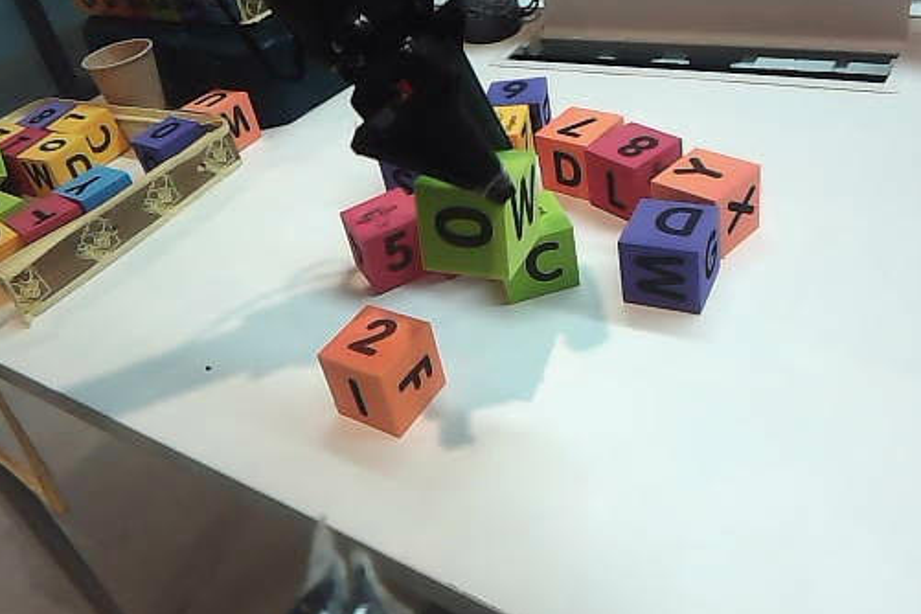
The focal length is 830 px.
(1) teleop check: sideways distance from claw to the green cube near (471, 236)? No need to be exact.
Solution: Right by 0.03 m.
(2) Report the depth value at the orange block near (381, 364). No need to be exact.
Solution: 0.48 m.
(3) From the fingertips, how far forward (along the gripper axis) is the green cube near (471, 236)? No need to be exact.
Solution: 0.30 m.
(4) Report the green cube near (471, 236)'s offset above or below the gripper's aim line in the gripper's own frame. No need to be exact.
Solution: Down by 0.13 m.
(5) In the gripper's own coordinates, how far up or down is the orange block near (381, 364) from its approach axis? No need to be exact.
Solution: Down by 0.22 m.
